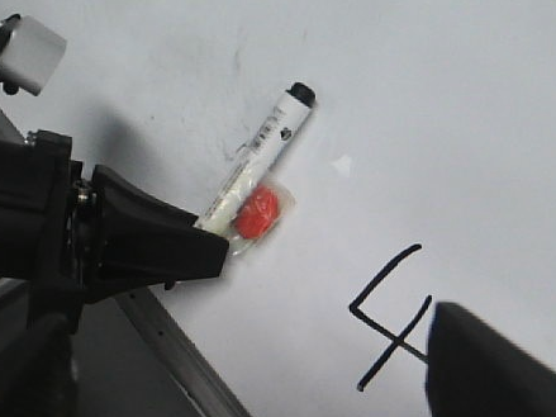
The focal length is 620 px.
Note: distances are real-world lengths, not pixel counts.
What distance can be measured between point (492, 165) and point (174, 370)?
0.671 feet

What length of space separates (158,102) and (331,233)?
0.152 m

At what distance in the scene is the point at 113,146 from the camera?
410mm

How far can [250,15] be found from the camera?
13.74 inches

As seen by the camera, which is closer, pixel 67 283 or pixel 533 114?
pixel 67 283

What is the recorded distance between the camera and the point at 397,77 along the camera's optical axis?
0.294 m

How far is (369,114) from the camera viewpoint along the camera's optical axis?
30.2cm

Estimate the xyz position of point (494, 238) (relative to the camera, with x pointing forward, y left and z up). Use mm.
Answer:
(264, -90, -12)

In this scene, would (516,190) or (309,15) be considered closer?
(516,190)

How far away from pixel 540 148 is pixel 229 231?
15.6 centimetres

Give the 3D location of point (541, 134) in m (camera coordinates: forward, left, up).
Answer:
(0.256, -0.106, 0.030)

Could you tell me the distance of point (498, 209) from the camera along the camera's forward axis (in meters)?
0.264

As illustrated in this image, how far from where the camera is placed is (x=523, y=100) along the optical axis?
0.260 meters

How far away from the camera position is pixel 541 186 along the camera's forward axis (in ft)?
0.836

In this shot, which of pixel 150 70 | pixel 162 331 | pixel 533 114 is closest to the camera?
pixel 533 114

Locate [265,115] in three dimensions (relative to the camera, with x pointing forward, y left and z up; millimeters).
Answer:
(338, 7, 51)

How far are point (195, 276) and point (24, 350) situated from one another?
221 millimetres

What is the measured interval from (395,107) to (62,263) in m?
0.165

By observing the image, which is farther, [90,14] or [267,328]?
[90,14]

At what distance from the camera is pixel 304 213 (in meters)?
0.319

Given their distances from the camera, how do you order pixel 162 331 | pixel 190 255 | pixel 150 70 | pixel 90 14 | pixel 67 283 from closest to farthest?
pixel 67 283, pixel 190 255, pixel 162 331, pixel 150 70, pixel 90 14

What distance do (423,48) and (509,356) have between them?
0.218 meters

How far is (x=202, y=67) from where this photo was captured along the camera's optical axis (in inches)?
14.49
